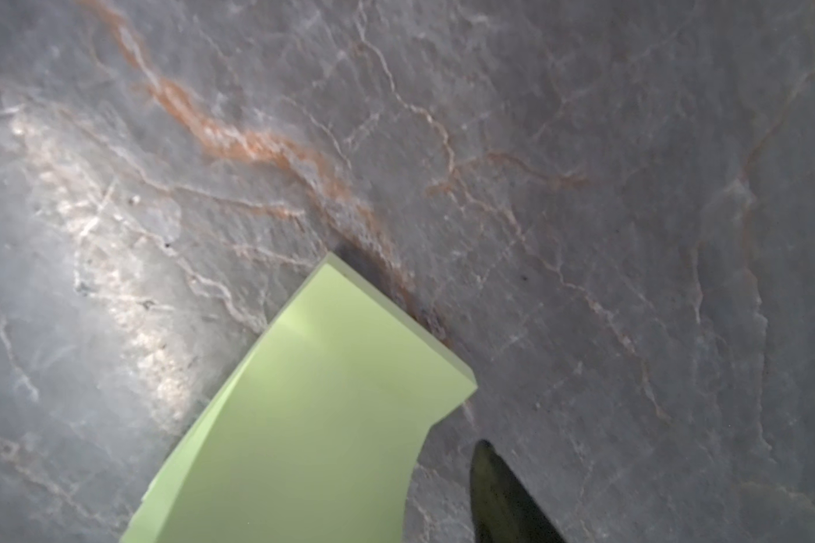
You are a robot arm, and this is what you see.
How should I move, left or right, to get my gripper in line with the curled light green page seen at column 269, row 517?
Left, as far as I can tell.

